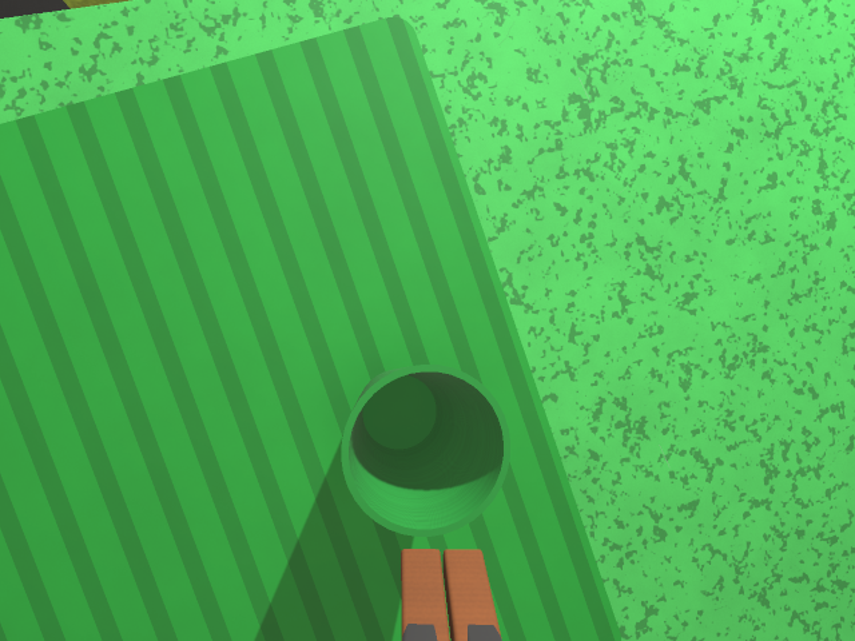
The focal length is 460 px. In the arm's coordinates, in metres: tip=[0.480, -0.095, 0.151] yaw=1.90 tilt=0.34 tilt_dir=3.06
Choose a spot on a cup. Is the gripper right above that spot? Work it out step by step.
Cup: pixel (425, 449)
Spot straight below the gripper: (384, 433)
Gap right in the image ≈ 0.023 m
Gap up in the image ≈ -0.007 m
Image right, in the arm's axes = (cos(yaw), sin(yaw)) = (cos(1.90), sin(1.90)) = (-0.323, 0.946)
Image up, in the arm's axes = (-sin(yaw), cos(yaw)) = (-0.946, -0.323)
Move = gap right * image right + gap up * image up = 0.023 * (-0.323, 0.946) + (-0.007) * (-0.946, -0.323) = (-0.001, 0.024) m
Goal = tip + move = (0.480, -0.095) + (-0.001, 0.024) = (0.479, -0.071) m
Length of the move = sqrt((-0.001)^2 + 0.024^2) = 0.024 m
Lined up (within 0.02 m)? 0.024 >= 0.02, so no
